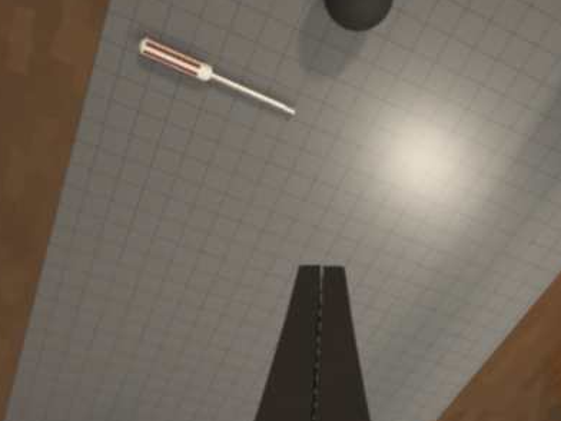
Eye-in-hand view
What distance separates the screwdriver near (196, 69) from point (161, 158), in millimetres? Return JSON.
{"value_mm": 103}
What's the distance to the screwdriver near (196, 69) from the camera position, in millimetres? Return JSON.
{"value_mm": 388}
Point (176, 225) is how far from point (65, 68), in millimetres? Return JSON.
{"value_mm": 1005}
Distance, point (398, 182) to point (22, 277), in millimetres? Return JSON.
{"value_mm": 1581}
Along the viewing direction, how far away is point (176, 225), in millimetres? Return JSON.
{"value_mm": 490}
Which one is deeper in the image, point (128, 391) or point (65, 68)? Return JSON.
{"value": "point (65, 68)"}
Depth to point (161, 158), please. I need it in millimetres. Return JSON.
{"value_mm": 450}
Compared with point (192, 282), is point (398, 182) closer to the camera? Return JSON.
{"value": true}
